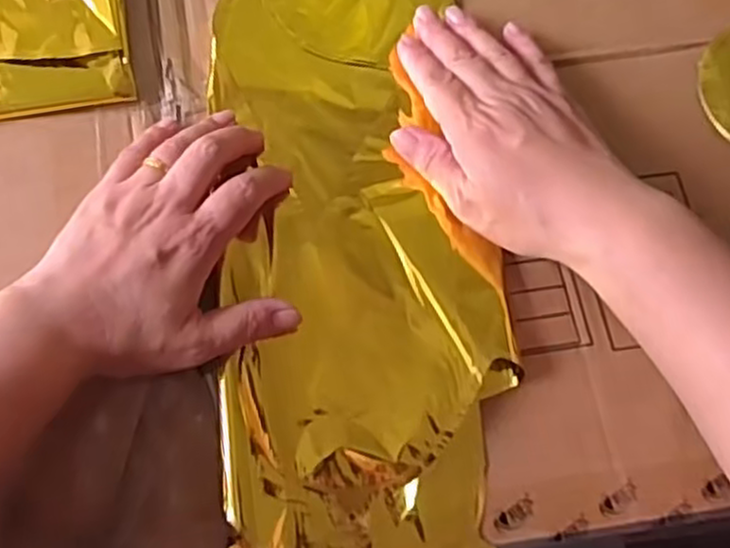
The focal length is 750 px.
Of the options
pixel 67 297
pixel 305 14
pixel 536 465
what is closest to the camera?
pixel 67 297

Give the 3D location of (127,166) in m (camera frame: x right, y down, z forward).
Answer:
(-0.123, -0.056, 0.370)

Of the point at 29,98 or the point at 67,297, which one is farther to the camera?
the point at 29,98

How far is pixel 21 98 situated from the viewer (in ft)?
1.272

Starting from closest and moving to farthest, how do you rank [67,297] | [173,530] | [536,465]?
[67,297] < [173,530] < [536,465]

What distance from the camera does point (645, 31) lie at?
471mm

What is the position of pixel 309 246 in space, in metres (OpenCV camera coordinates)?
(-0.031, -0.015, 0.398)

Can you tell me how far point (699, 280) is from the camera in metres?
0.350

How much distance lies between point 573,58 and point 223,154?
22.7cm

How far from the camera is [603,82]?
46.0cm

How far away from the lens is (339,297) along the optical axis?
1.287ft

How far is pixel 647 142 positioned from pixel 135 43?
0.301 m

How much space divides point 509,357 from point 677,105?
190 millimetres

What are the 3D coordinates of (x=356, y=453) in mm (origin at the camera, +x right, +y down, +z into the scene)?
(-6, 86, 375)

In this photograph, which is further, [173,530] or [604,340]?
[604,340]

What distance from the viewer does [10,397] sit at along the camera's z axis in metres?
0.299

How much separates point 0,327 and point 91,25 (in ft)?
0.618

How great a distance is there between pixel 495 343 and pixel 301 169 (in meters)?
0.136

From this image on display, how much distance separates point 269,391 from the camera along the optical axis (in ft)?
1.217

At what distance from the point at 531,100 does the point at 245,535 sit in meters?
0.257

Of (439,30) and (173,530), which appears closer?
(173,530)

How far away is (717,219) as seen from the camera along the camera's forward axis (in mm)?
447

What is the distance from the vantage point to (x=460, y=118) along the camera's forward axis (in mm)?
390
